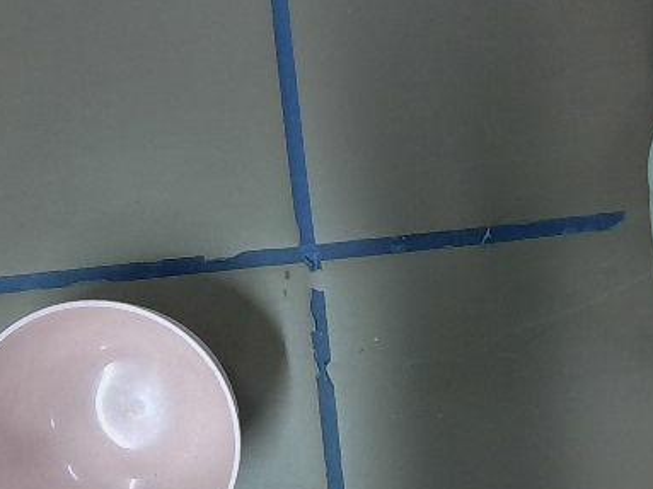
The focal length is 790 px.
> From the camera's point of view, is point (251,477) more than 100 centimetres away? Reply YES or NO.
NO
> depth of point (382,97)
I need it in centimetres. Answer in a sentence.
From the lens, point (382,97) is about 45.5 centimetres away.
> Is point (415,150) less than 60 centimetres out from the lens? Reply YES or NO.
YES
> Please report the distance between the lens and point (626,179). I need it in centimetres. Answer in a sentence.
The depth of point (626,179) is 44.9 centimetres.
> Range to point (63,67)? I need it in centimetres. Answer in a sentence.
From the viewpoint of this photo, point (63,67) is 46.5 centimetres away.
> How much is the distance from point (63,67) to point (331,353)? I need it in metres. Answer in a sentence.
Measured in 3D, the distance from point (63,67) to point (331,353) is 0.228 metres.
